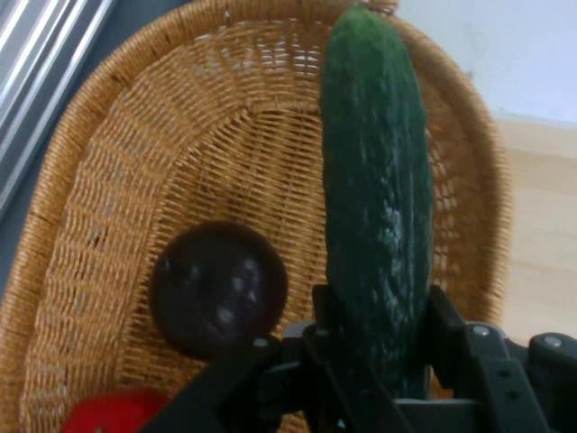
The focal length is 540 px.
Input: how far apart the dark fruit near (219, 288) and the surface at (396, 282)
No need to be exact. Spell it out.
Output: Six inches.
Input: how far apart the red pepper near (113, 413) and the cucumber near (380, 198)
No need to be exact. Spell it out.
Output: Eight inches.
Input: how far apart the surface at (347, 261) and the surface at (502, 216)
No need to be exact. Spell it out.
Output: Six inches.
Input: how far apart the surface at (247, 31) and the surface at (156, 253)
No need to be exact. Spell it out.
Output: Six inches.
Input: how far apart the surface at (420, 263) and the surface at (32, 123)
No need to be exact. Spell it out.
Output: Thirteen inches.
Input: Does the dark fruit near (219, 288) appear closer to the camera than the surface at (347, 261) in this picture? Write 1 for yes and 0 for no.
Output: 0
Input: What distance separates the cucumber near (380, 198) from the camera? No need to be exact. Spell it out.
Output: Six inches.
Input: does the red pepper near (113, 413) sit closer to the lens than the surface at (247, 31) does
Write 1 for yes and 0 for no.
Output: 1
